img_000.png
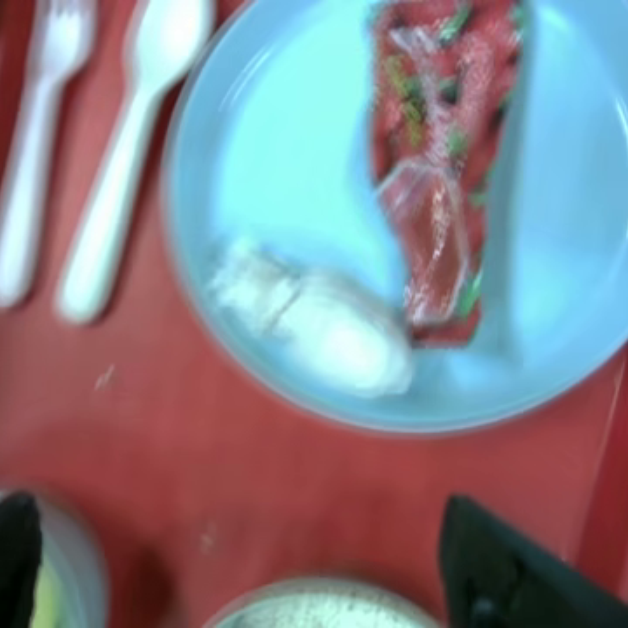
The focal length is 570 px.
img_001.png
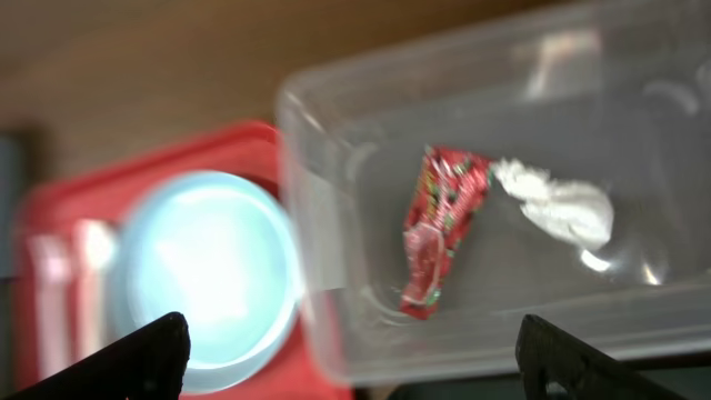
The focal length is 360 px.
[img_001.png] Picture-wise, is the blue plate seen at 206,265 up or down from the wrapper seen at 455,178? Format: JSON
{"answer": "down"}
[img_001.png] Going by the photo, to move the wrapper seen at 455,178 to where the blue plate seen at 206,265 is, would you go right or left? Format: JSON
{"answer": "left"}
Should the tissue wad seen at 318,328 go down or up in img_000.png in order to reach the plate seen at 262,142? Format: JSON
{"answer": "up"}
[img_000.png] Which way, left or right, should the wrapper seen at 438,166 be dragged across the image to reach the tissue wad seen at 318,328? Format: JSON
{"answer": "left"}
